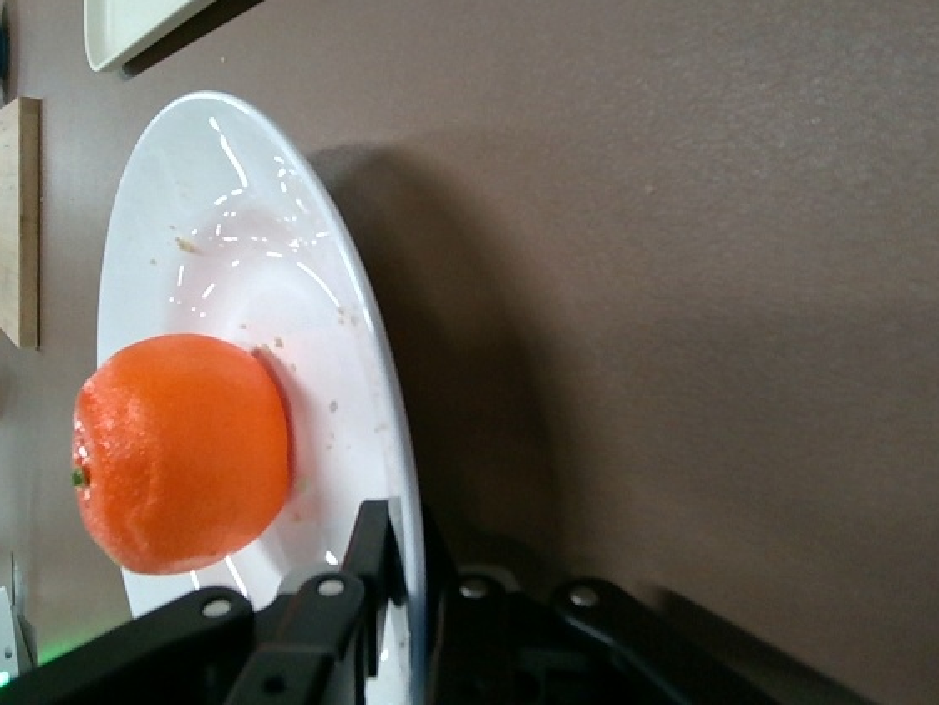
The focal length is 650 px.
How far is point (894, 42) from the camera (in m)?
0.092
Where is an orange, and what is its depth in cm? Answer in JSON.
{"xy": [179, 420], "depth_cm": 18.4}
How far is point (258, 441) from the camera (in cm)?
19.7
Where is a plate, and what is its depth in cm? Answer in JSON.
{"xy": [231, 246], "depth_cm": 23.2}
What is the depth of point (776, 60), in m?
0.104
